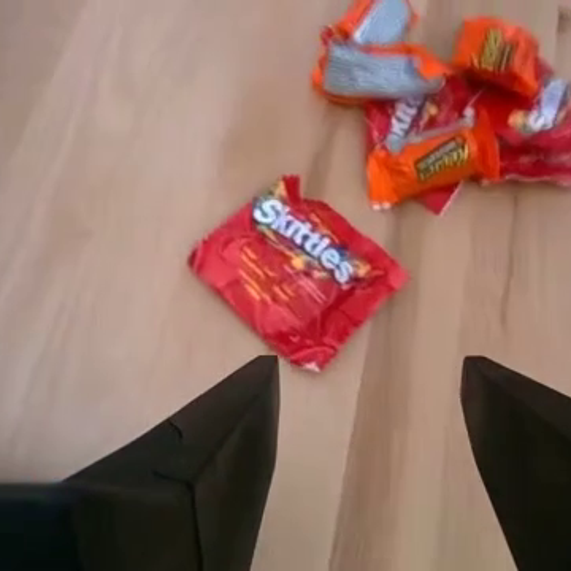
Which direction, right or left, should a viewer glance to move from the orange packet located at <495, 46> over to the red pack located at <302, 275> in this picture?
Left
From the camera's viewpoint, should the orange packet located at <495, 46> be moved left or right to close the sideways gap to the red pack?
Left
